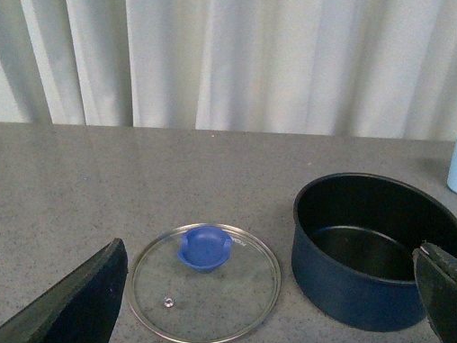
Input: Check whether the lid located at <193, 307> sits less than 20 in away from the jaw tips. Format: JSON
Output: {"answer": true}
